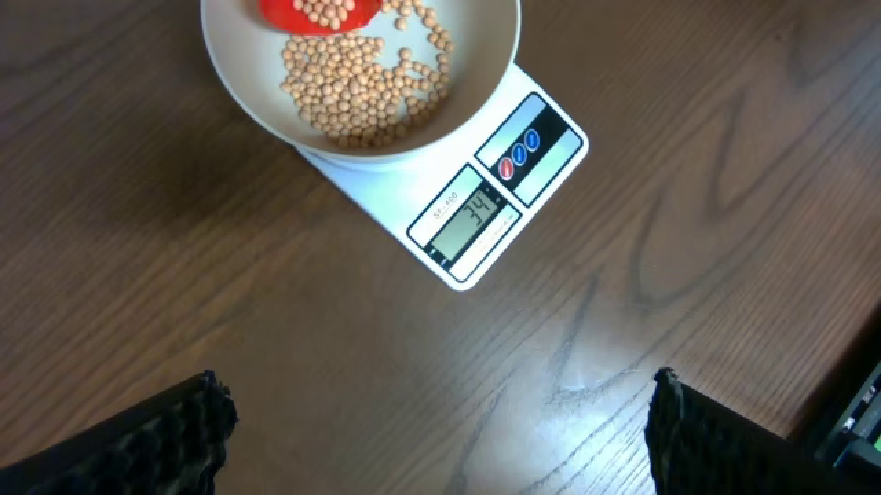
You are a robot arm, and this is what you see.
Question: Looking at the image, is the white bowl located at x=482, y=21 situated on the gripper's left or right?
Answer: Right.

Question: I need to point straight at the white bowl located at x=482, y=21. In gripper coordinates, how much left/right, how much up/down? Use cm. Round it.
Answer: Right by 2 cm and up by 8 cm.

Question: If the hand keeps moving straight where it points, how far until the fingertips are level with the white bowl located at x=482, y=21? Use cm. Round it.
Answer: 24 cm.

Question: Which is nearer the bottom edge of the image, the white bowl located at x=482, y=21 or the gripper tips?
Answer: The gripper tips.

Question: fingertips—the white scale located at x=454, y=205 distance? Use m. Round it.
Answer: 0.23 m.

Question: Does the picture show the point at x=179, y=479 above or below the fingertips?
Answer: Below.

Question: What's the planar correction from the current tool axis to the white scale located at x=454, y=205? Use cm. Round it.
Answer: Right by 1 cm and down by 4 cm.

